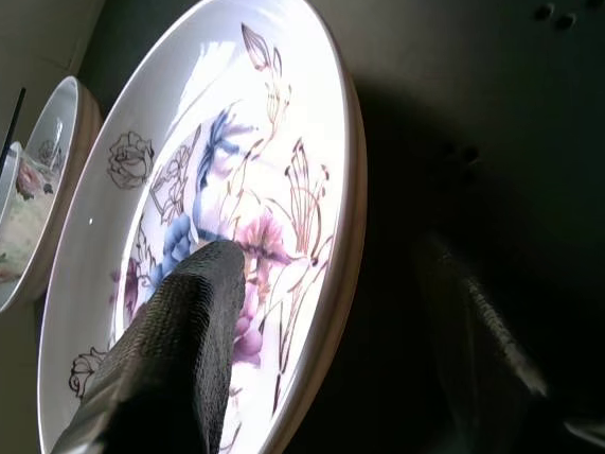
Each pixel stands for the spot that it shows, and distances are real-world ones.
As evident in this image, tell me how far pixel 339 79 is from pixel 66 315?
0.646 ft

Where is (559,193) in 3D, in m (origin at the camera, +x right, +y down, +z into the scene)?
(0.055, -0.007, 0.093)

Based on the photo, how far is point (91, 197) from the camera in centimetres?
24.5

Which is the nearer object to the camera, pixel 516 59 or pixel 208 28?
pixel 516 59

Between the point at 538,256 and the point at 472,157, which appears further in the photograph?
the point at 472,157

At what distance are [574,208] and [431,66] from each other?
2.56 inches

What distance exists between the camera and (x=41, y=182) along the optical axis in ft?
1.13

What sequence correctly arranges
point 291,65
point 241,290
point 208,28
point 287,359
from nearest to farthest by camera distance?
point 241,290 → point 287,359 → point 291,65 → point 208,28

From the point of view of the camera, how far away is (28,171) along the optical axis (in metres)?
0.34

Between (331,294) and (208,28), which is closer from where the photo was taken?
(331,294)

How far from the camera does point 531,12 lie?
0.11 m

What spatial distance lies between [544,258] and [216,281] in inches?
2.58

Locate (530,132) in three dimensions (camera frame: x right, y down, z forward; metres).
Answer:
(0.054, -0.023, 0.104)

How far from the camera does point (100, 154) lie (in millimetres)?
243

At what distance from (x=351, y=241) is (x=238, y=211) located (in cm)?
8.9

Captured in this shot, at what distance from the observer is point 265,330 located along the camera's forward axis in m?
0.14

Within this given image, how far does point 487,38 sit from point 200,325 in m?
0.11

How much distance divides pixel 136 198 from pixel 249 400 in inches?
6.11

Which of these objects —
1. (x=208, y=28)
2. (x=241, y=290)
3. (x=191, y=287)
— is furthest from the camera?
(x=208, y=28)

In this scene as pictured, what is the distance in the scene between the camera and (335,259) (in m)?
0.09

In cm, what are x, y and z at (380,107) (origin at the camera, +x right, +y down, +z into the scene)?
(2.6, -3.9, 14.1)

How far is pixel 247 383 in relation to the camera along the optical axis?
13.5 cm

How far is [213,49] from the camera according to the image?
0.636 feet
